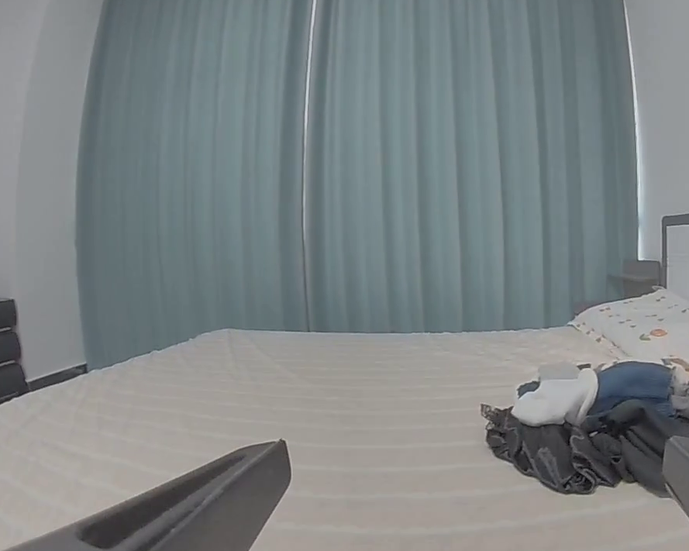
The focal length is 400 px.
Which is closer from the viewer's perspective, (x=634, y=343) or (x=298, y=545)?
(x=298, y=545)

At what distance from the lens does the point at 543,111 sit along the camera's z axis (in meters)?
1.690

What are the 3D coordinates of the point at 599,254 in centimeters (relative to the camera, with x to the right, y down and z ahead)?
(122.3, -9.4, 168.5)

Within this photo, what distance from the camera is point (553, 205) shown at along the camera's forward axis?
1.723 metres

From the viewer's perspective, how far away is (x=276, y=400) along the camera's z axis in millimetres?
989

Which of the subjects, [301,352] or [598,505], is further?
[301,352]

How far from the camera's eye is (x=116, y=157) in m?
2.385

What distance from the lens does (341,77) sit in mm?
1955

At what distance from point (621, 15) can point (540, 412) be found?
6.959ft

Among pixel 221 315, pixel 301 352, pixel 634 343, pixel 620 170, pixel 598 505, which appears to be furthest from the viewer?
pixel 221 315

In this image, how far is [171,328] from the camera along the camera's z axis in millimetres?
2367

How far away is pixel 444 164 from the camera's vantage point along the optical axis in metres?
1.849

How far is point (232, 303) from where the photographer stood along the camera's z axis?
2.227m

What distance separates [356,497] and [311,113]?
1.850 meters

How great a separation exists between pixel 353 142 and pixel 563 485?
5.881 ft

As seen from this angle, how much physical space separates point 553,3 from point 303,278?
194.0 cm

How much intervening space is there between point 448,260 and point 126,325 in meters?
1.971

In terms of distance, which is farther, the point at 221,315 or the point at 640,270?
the point at 221,315

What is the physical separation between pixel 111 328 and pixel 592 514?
9.029 feet

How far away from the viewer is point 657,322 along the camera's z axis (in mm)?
947

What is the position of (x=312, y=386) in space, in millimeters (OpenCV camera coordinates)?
(-90, 288, 1070)

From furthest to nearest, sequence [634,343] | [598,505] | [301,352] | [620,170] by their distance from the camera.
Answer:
1. [620,170]
2. [301,352]
3. [634,343]
4. [598,505]

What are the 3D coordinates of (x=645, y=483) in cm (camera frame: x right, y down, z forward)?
(40.1, 31.1, 42.5)
